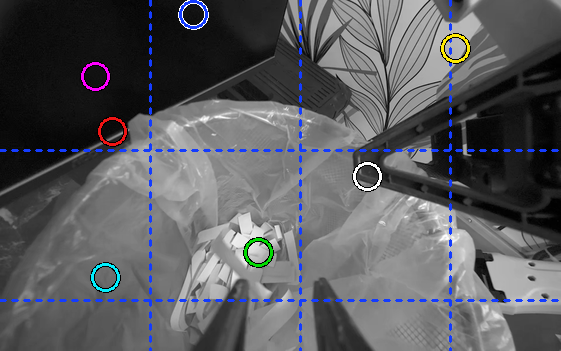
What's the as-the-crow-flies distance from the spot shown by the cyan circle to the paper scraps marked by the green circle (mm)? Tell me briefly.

Just about 209 mm.

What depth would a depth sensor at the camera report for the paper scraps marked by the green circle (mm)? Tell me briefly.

Looks like 303 mm.

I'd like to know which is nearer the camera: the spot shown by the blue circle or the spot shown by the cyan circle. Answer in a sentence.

The spot shown by the cyan circle is the nearer one.

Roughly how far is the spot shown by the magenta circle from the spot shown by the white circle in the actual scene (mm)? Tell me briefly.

Best guess: 223 mm.

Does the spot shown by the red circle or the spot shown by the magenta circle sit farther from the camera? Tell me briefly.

the spot shown by the red circle

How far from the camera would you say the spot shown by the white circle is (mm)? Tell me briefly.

About 104 mm.

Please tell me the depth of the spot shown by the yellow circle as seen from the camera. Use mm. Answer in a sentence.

Its depth is about 394 mm.

